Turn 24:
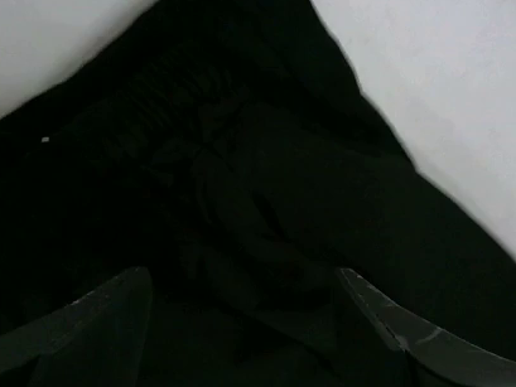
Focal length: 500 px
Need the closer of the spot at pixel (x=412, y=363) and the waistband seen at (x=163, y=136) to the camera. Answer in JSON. {"estimate": "spot at pixel (x=412, y=363)"}
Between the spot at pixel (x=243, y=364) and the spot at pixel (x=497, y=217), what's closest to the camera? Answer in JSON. {"estimate": "spot at pixel (x=243, y=364)"}
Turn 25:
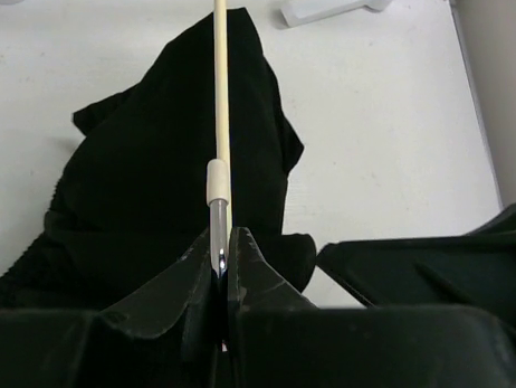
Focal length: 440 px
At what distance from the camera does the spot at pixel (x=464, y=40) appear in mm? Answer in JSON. {"estimate_mm": 745}
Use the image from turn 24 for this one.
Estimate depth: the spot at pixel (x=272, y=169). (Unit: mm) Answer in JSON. {"estimate_mm": 236}
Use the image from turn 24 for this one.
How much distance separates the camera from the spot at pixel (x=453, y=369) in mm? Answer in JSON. {"estimate_mm": 71}
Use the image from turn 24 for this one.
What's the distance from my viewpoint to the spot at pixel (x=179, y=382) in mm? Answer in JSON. {"estimate_mm": 226}
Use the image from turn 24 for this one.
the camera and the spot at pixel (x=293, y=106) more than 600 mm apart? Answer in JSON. {"estimate": false}
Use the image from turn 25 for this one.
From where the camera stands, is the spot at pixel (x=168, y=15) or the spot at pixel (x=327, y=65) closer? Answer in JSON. {"estimate": "spot at pixel (x=168, y=15)"}
